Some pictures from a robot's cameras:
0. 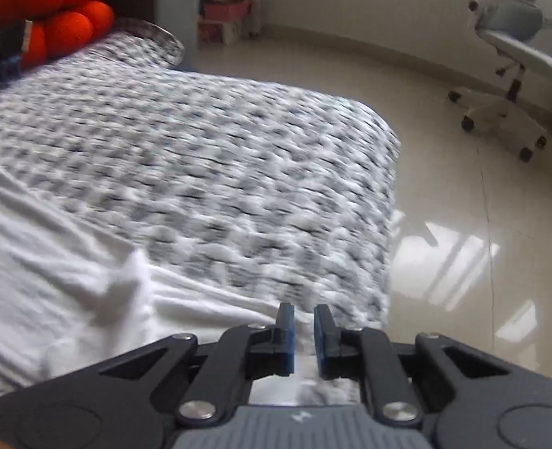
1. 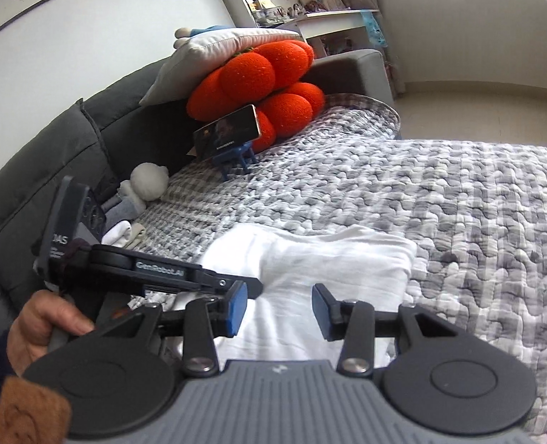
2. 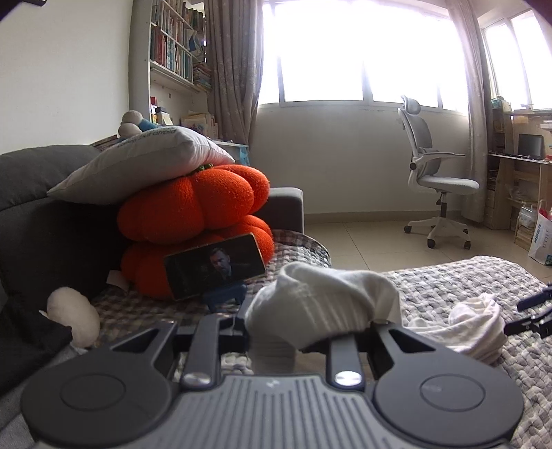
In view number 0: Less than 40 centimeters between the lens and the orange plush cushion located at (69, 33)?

No.

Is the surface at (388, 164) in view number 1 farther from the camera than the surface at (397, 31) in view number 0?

No.

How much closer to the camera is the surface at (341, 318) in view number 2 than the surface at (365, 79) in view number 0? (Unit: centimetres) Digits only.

158.1

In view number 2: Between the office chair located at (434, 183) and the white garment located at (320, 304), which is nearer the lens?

white garment

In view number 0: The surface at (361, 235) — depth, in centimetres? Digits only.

27.8

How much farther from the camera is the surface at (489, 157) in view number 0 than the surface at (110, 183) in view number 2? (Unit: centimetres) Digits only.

76.8

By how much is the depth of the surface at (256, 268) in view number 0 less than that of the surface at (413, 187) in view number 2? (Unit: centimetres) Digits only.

137.5

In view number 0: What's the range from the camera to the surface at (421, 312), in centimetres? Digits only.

67.4

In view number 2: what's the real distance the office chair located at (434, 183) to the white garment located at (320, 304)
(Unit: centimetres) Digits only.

181.3

